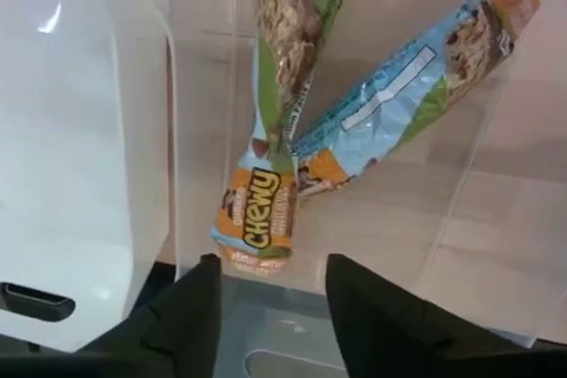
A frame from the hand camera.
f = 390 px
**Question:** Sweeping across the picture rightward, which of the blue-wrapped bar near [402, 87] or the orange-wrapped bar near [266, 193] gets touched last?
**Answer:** the blue-wrapped bar

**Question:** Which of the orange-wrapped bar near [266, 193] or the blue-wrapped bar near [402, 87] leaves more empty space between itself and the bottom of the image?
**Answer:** the blue-wrapped bar

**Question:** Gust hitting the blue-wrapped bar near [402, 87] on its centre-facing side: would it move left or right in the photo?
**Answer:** right

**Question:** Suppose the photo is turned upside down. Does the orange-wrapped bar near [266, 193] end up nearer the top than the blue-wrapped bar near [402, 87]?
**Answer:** yes

